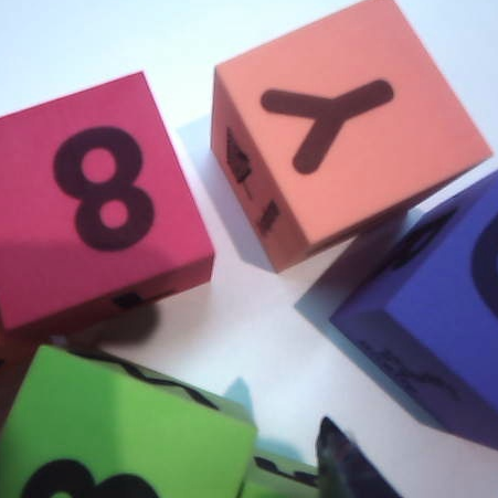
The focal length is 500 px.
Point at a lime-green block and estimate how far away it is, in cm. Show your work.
Pixel: (126, 433)
Edge pixels: (6, 422), (245, 422)
Size in the image = 245 - 6 = 239 px
Actual size: about 5.1 cm
Distance from the camera = focal length * actual size / size in the image = 500 * 5.1 / 239 = 10.7 cm
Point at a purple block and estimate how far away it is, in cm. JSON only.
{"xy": [455, 300], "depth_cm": 11.2}
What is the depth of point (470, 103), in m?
0.176
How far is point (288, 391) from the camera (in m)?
0.155
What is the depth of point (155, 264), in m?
0.114
